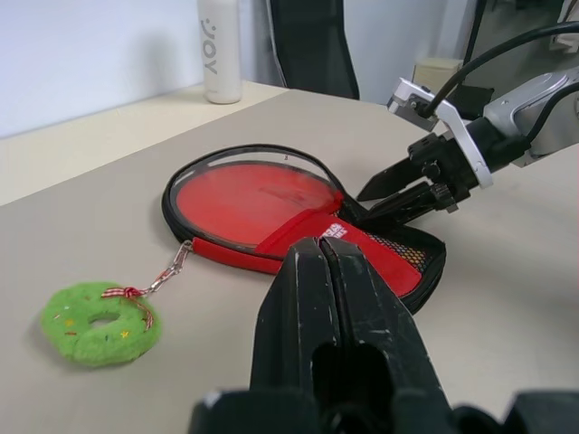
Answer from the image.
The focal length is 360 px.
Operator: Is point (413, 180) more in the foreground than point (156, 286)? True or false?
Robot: false
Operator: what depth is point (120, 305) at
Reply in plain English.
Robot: From the lens, point (120, 305) is about 9.7 in away.
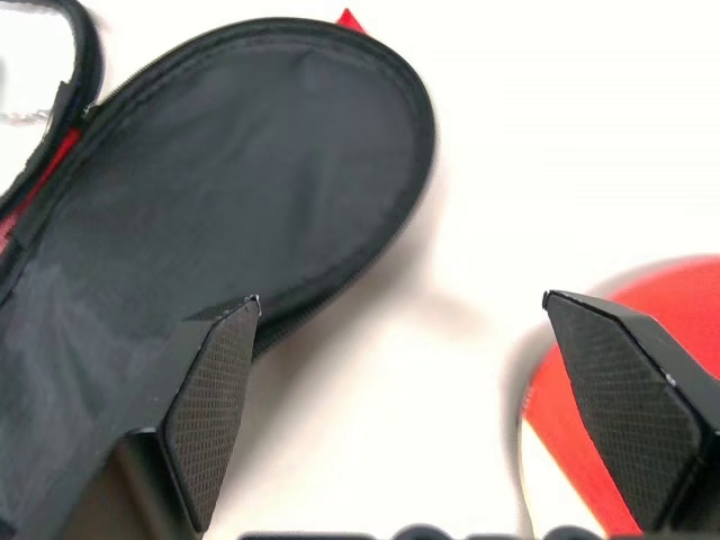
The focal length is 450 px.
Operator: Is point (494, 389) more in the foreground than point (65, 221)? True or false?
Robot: true
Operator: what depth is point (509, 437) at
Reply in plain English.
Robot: From the lens, point (509, 437) is about 6.9 in away.
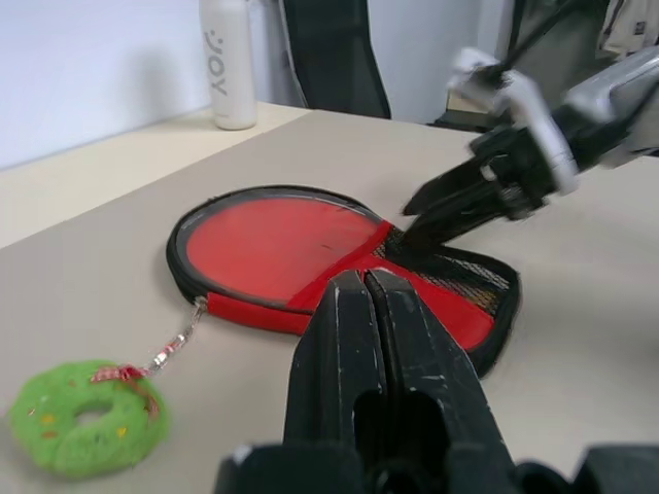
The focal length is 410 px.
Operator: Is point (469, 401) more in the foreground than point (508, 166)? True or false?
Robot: true
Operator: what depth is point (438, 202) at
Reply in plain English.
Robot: From the lens, point (438, 202) is about 11.7 in away.
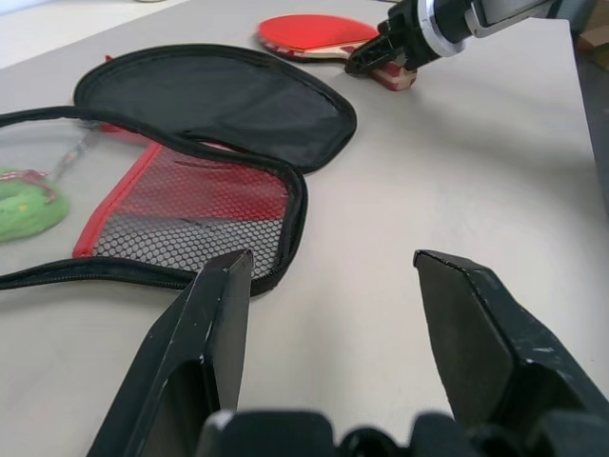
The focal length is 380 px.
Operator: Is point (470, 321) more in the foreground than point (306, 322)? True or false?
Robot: true
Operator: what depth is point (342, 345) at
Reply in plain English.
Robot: From the lens, point (342, 345) is about 7.0 in away.
